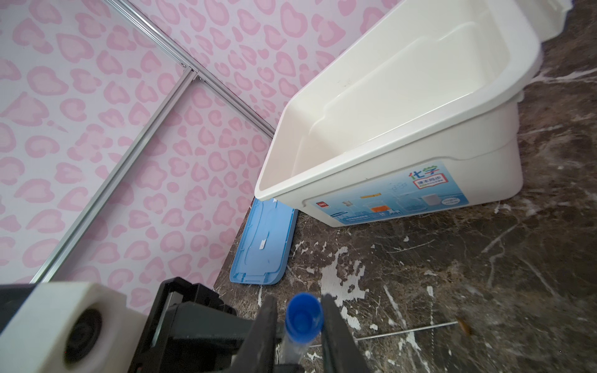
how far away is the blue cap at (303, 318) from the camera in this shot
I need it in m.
About 0.089 metres.
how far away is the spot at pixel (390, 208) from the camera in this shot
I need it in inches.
About 11.5 inches.
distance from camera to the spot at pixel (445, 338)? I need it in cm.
About 22.2 centimetres.
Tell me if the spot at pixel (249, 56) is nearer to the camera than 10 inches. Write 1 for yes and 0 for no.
0
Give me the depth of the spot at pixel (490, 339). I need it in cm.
About 19.8 centimetres.
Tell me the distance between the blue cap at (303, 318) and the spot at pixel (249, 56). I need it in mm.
About 712 millimetres.
